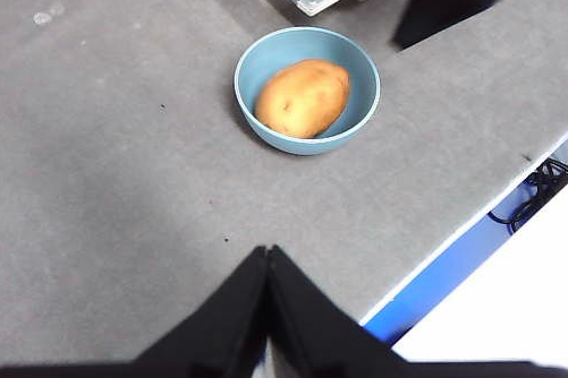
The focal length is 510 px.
Tell me the width of the bowl @ x=306, y=145 in the real world. Tell me briefly.
Answer:
About 12 cm across.
Depth of the bowl @ x=306, y=145 from the viewer? Tell me briefly.
Answer:
Depth: 41 cm.
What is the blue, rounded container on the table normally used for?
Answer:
It is normally used for holding or serving food.
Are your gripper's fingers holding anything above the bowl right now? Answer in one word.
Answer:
No
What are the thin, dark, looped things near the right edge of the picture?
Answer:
They are black cables.
